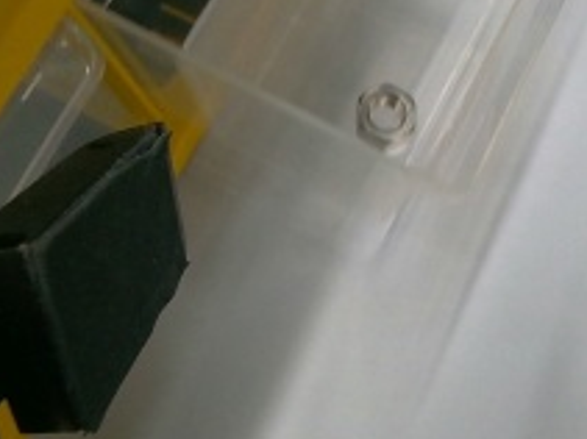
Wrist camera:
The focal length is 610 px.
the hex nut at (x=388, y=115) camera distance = 255 millimeters
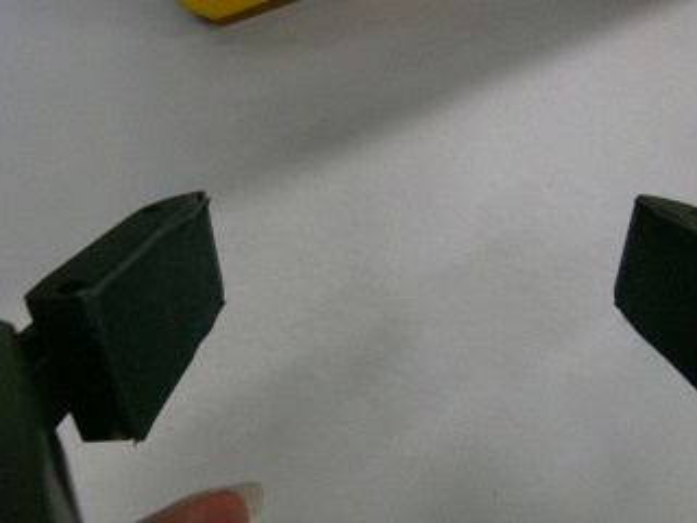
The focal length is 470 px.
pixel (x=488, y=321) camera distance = 148 millimeters
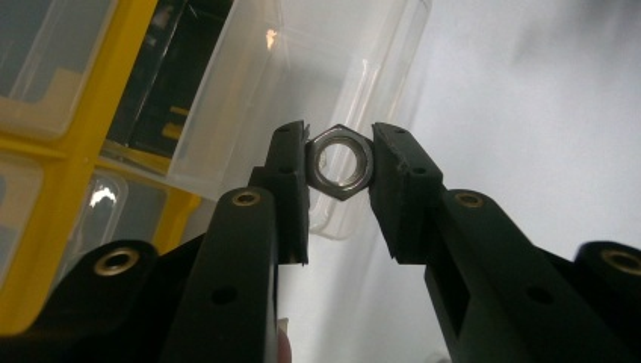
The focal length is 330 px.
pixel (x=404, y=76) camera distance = 242 millimeters
